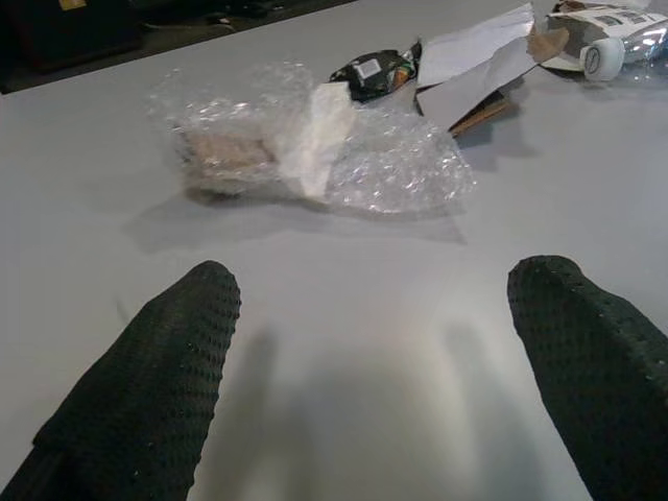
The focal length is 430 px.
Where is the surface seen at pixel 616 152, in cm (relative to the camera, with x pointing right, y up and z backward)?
(17.3, 5.9, -25.8)

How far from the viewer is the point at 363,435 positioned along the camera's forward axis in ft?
0.441

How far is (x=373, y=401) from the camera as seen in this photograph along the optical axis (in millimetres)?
143

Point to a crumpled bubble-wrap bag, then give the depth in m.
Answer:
(302, 147), 0.233 m

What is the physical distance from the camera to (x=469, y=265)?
0.191 meters

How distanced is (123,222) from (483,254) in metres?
0.198

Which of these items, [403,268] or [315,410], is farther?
[403,268]

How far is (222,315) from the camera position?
0.296 feet

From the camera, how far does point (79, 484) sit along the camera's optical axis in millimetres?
52

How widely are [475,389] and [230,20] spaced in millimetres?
1217

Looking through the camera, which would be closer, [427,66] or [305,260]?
[305,260]

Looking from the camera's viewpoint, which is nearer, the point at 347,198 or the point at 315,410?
the point at 315,410

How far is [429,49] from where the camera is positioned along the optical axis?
386 mm

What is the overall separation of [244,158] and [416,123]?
0.101 metres

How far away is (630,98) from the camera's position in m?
0.318

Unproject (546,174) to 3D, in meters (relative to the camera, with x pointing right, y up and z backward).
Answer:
(0.124, 0.043, -0.246)

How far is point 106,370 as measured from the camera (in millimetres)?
62

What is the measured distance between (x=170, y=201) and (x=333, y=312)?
140 millimetres
